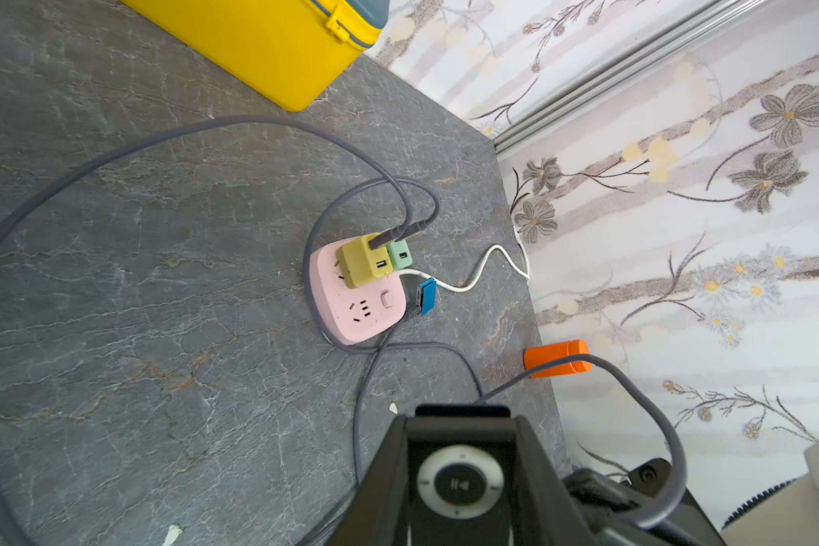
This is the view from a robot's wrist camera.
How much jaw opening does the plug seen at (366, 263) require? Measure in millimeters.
About 49 mm.
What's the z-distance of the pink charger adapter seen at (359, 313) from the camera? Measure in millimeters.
About 331 mm.
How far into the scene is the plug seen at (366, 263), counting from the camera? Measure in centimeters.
About 30.4 cm.
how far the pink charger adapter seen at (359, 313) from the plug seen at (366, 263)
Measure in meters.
About 0.057 m.
